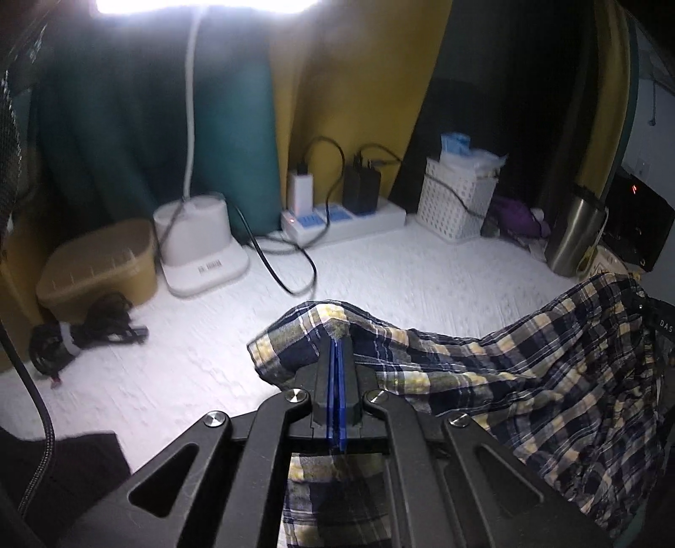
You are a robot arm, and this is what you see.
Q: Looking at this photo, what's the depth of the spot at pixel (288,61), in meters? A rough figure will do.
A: Its depth is about 0.17 meters.
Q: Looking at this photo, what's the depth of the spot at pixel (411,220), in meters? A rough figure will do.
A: Its depth is about 0.43 meters.
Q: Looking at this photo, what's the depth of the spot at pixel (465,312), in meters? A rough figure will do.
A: Its depth is about 0.27 meters.
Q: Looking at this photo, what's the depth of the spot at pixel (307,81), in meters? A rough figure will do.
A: Its depth is about 0.25 meters.
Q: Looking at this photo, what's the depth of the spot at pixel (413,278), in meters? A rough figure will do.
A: Its depth is about 0.31 meters.
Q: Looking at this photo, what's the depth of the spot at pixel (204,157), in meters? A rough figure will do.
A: Its depth is about 0.23 meters.
